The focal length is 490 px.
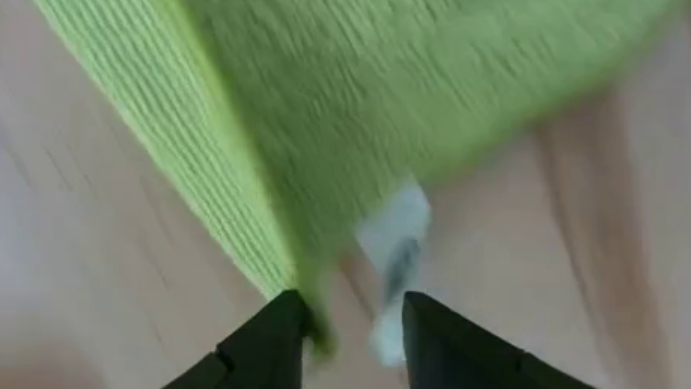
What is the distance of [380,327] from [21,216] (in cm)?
9.9

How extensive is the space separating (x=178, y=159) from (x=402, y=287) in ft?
0.221

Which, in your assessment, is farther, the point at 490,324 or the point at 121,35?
the point at 490,324

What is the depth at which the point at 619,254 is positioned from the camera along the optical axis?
138 mm

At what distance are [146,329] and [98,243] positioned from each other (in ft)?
0.089

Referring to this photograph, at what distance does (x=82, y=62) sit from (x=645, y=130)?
140mm

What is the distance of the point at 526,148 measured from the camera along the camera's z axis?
128mm

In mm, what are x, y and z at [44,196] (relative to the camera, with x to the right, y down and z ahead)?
(-76, 0, 117)

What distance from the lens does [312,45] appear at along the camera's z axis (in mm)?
114

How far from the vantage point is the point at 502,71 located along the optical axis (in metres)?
0.119

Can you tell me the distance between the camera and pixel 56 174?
0.116m

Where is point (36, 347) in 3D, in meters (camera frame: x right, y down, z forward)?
(-0.086, 0.042, 0.126)

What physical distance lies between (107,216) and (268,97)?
0.168 ft

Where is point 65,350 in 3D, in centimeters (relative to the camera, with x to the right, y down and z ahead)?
(-7.8, 4.3, 12.7)

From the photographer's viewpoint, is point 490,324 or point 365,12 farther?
point 490,324

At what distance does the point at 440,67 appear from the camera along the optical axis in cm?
11.7

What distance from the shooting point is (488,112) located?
0.122 meters

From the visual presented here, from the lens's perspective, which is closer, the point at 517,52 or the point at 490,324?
the point at 517,52

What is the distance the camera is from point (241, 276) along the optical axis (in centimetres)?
12.8

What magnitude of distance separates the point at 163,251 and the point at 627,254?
12.6 centimetres

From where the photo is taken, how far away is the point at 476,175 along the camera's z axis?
128mm
